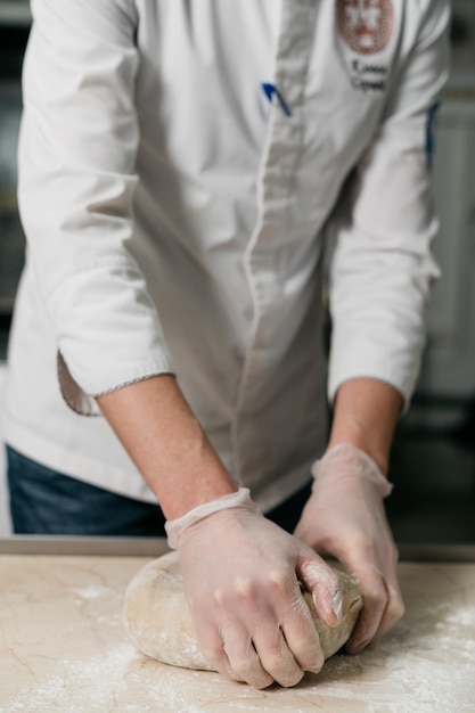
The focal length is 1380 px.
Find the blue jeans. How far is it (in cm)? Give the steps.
Location: (93, 505)
Edge pixels: (11, 498), (296, 521)
Span in the image = sqrt((296 - 11)^2 + (521 - 498)^2) = 286 px
Physical span: about 34.5 cm
Depth = focal length * physical span / span in the image = 1380 * 34.5 / 286 = 166.5 cm
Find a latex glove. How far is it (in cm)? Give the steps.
Location: (355, 534)
Edge pixels: (333, 448), (381, 634)
Span in the image = sqrt((381 - 333)^2 + (634 - 448)^2) = 192 px
Physical span: about 19.7 cm
Depth = focal length * physical span / span in the image = 1380 * 19.7 / 192 = 141.6 cm
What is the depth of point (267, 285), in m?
1.626
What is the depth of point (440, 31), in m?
1.653
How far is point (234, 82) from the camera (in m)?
1.547
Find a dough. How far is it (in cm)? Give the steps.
Location: (177, 625)
Edge pixels: (124, 612), (354, 621)
Span in the image = sqrt((354 - 124)^2 + (621 - 612)^2) = 230 px
Physical span: about 21.4 cm
Depth = focal length * physical span / span in the image = 1380 * 21.4 / 230 = 128.4 cm
